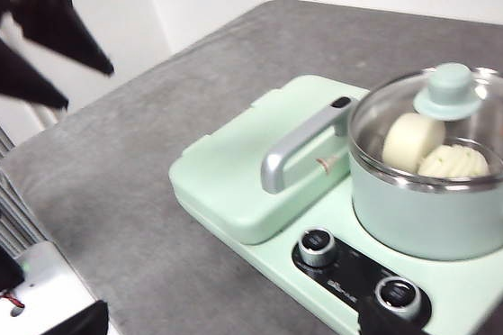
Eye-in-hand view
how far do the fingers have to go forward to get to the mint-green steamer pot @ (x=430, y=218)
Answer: Roughly 19.4cm
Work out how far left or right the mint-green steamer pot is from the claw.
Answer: Right by 15.5cm
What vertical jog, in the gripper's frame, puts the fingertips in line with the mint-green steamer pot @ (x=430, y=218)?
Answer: Down by 4.7cm
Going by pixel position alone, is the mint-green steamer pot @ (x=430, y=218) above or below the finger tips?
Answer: Above
